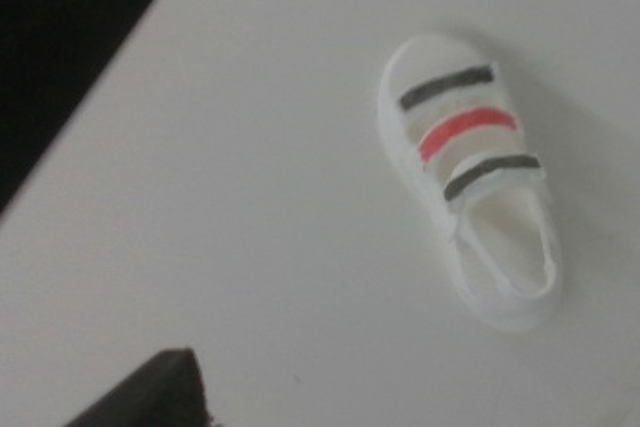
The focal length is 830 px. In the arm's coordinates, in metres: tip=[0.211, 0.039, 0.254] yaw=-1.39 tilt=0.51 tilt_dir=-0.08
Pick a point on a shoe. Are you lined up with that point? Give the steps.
Shoe: at (469, 177)
Going straight down, the gripper lands at: (378, 333)
Gap right in the picture ≈ 0.032 m
Gap up in the picture ≈ 0.059 m
Picture right, in the arm's axes = (cos(yaw), sin(yaw)) = (cos(-1.39), sin(-1.39)) = (0.180, -0.984)
Picture up, in the arm's axes = (-sin(yaw), cos(yaw)) = (0.984, 0.180)
Move = gap right × picture right + gap up × picture up = 0.032 × (0.180, -0.984) + 0.059 × (0.984, 0.180) = (0.064, -0.021) m
Goal = tip + move = (0.211, 0.039) + (0.064, -0.021) = (0.275, 0.018) m
Length of the move = √(0.064² + (-0.021)²) = 0.067 m
Lined up (within 0.02 m)? 0.067 ≥ 0.02, so no
